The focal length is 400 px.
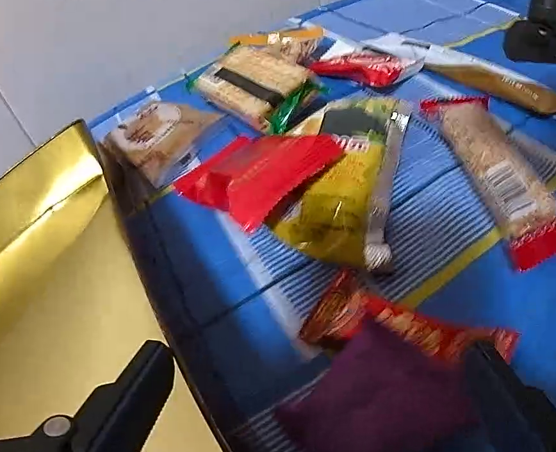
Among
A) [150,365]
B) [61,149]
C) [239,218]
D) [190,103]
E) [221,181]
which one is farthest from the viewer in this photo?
[190,103]

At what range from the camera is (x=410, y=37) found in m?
0.308

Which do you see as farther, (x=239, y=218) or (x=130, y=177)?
(x=130, y=177)

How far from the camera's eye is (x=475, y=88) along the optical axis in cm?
24.1

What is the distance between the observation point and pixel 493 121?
193 millimetres

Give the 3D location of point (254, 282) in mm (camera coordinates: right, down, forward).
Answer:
(-11, 27, 187)

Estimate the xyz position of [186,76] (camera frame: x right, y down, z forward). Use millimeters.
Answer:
(-90, -143, 354)

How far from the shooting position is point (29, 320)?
0.212 meters

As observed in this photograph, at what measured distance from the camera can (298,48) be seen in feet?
0.938

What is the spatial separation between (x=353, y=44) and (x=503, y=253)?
0.726 feet

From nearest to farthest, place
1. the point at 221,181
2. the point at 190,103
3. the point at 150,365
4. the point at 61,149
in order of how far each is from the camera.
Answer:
the point at 150,365 < the point at 221,181 < the point at 61,149 < the point at 190,103

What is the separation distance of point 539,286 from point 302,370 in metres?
0.110

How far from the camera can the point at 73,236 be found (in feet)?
0.817

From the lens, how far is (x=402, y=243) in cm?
17.9

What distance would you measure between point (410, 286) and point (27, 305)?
0.768ft

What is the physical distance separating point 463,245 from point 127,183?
0.219 metres

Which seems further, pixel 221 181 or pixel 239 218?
pixel 221 181

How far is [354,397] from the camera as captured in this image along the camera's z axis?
0.412 ft

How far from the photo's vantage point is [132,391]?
8.6 centimetres

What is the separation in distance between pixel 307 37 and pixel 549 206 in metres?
0.227

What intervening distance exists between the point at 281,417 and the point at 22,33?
40.5cm

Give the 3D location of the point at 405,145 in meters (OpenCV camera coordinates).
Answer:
(0.075, -0.048, 0.221)

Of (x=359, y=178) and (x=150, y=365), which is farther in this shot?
(x=359, y=178)
